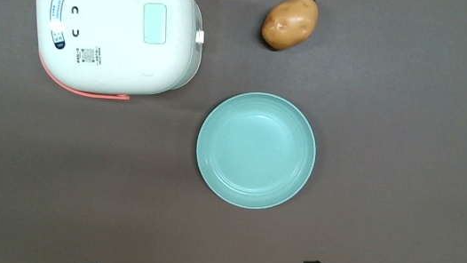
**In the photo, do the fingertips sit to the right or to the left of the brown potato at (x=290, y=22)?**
Left.

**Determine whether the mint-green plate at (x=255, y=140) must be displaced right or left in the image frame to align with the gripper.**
Left.

